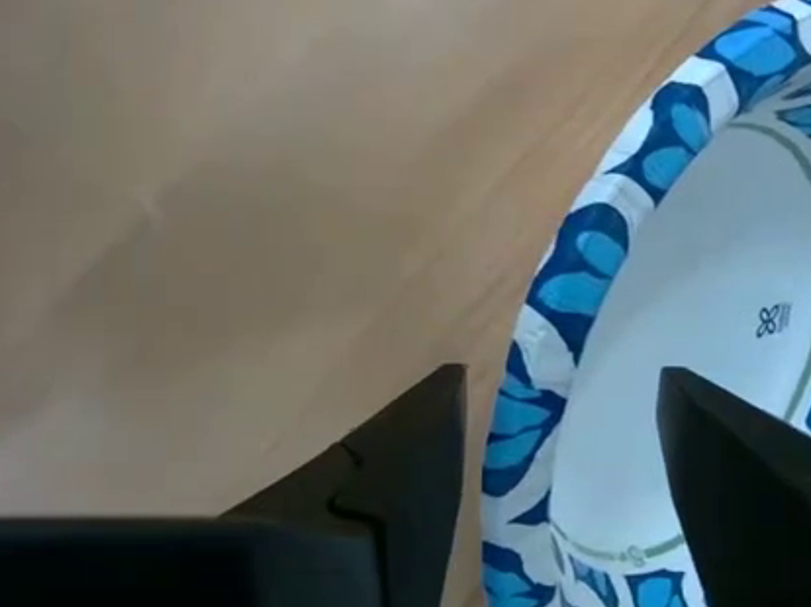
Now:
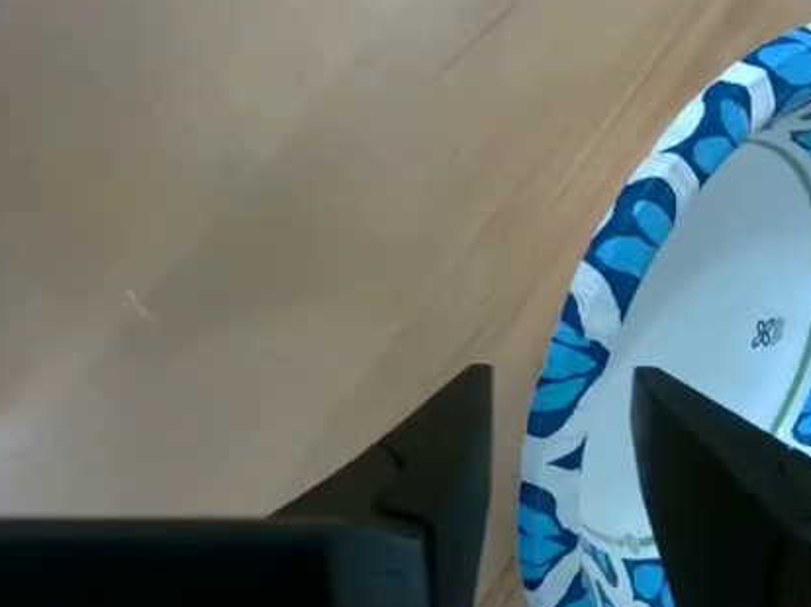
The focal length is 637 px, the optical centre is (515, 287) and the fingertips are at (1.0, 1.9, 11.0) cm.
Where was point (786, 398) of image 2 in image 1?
[798, 386]
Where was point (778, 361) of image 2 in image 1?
[787, 348]
